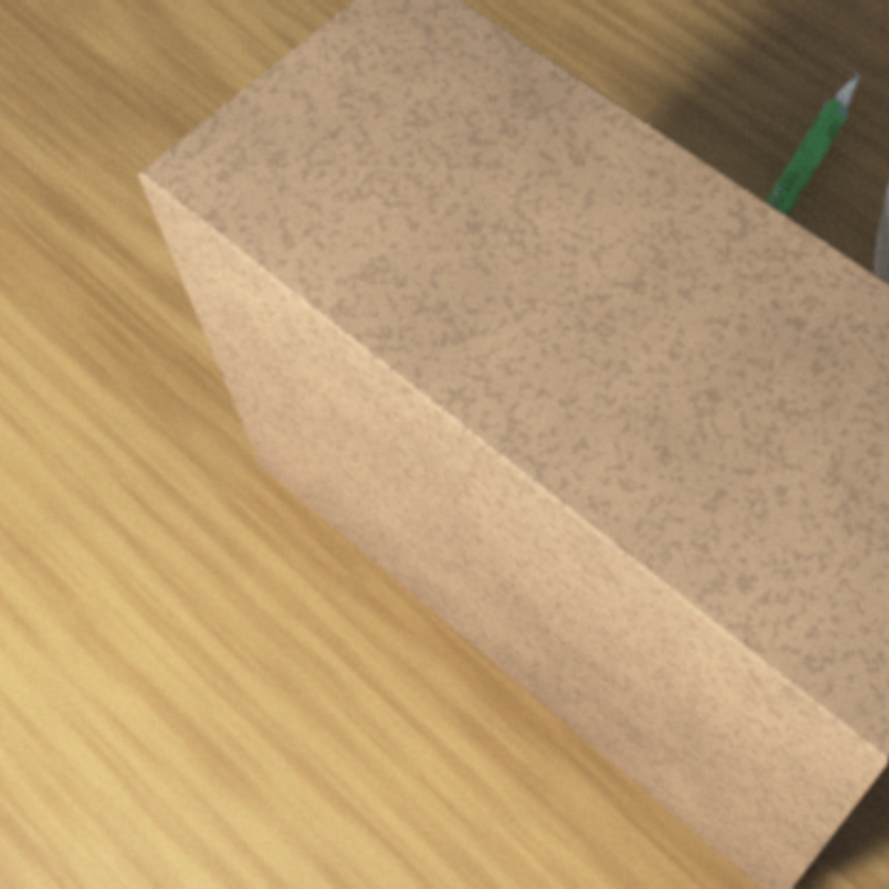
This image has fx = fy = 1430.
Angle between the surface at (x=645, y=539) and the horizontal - 0°
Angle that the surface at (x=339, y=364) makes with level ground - 90°
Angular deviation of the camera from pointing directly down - 28°
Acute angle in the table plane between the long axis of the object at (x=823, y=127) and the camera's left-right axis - 59°
